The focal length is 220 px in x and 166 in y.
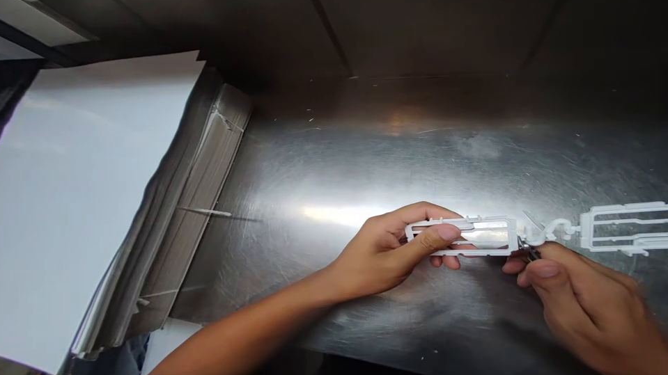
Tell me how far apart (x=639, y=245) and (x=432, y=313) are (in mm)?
210

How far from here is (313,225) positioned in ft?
1.064

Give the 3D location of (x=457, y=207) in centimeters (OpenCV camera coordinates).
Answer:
(15.6, 3.3, 25.4)

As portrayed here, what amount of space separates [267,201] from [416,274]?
26.1 cm

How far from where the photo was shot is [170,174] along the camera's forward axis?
1.141 ft

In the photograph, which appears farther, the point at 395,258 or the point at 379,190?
the point at 379,190

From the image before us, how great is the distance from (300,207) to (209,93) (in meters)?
0.254

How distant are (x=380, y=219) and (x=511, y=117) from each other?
28.4 cm

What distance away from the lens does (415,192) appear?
11.15 inches

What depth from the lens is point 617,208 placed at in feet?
0.349

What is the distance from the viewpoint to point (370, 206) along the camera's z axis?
0.300 meters

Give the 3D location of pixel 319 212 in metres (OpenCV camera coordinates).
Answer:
(-0.019, 0.048, 0.328)

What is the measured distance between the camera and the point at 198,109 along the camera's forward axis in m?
0.381

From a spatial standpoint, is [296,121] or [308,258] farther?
[296,121]

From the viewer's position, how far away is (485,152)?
272mm

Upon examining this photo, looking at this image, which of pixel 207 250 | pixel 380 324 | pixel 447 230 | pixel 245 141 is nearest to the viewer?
pixel 447 230

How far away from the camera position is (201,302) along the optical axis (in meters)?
0.353

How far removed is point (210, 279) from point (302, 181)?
0.773ft

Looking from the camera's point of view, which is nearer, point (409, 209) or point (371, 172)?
point (409, 209)

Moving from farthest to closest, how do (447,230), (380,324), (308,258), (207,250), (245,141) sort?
(245,141) > (207,250) > (308,258) > (380,324) > (447,230)

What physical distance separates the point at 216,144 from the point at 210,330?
329 mm

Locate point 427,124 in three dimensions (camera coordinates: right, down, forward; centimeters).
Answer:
(13.9, -12.5, 32.3)

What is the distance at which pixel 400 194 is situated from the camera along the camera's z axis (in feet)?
0.957
